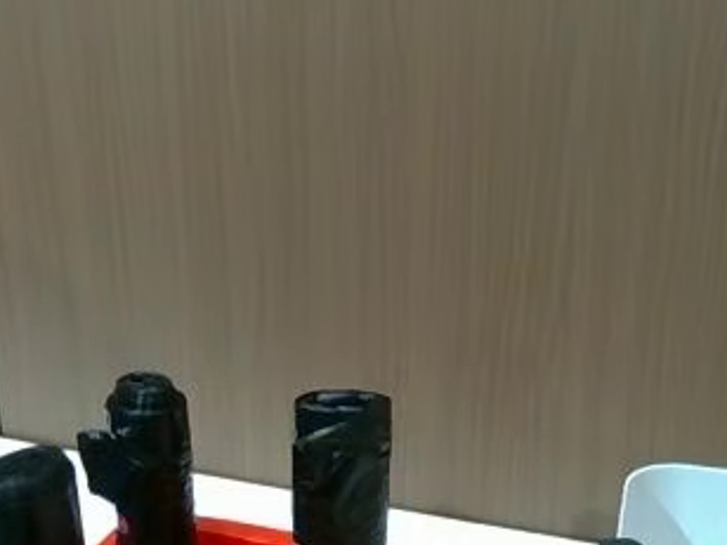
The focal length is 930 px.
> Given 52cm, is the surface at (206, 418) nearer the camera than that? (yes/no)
no
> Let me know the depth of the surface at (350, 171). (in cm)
59.2cm
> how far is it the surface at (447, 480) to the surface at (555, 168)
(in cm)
22.7cm
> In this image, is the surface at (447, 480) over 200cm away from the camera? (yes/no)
no
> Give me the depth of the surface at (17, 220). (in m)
0.685m
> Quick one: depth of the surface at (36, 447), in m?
0.378m
